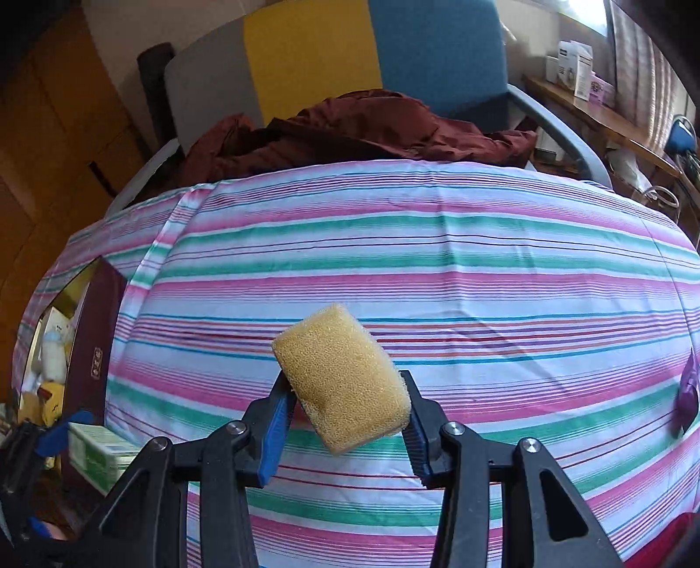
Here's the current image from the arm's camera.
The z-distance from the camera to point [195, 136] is 73.3 centimetres.
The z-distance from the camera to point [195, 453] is 6.6 centimetres.
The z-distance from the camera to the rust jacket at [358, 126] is 34.1 centimetres.
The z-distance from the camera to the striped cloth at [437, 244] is 20.8 centimetres.
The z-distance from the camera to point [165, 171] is 76.6 centimetres.
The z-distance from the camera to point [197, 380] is 18.0 centimetres.
